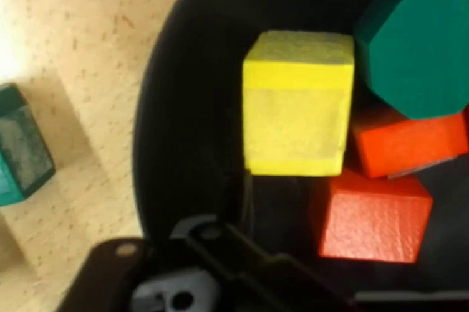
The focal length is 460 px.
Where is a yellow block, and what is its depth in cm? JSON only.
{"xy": [300, 62], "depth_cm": 13.5}
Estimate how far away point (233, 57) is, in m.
0.15
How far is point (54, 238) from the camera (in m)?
0.20
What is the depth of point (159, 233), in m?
0.14
